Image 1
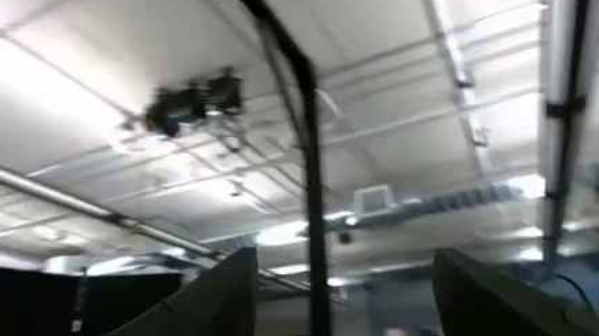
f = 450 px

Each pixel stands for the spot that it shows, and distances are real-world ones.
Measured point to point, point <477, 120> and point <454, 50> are 0.8 m apart.
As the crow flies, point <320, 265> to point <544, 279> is 4.4 m.
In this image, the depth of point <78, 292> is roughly 2.1 m.
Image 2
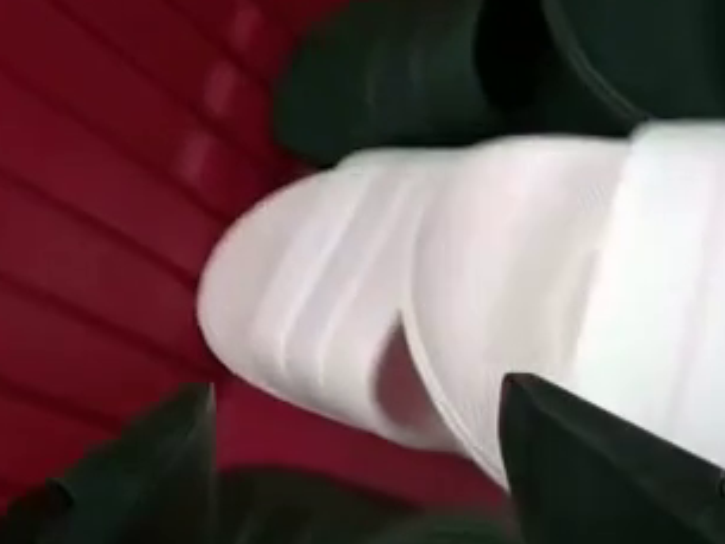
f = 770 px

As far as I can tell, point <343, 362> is 0.2 m from the camera.
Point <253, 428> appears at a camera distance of 0.3 m.
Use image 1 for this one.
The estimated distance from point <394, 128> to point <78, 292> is 2.2 m.
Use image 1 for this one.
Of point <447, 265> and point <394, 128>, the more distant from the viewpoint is point <394, 128>.
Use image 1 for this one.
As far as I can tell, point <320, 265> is 0.8 m from the camera.
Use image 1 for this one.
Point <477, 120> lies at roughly 3.0 m from the camera.
